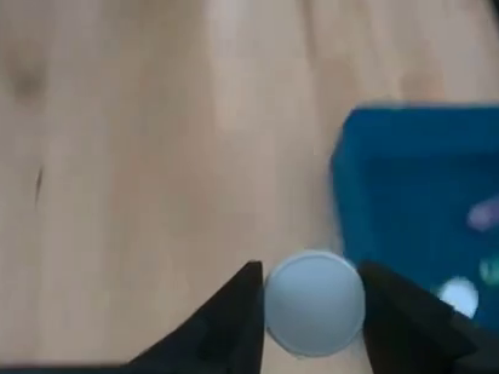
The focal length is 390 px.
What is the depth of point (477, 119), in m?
0.35
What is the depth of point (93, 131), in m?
0.32
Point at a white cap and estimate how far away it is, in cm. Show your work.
Pixel: (314, 306)
Edges: (314, 251), (314, 357)
Apparent span = 357 - 251 = 106 px
Real span ≈ 2.7 cm
Depth = focal length × real span / apparent span = 390 × 2.7 / 106 = 9.9 cm
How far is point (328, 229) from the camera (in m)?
0.34
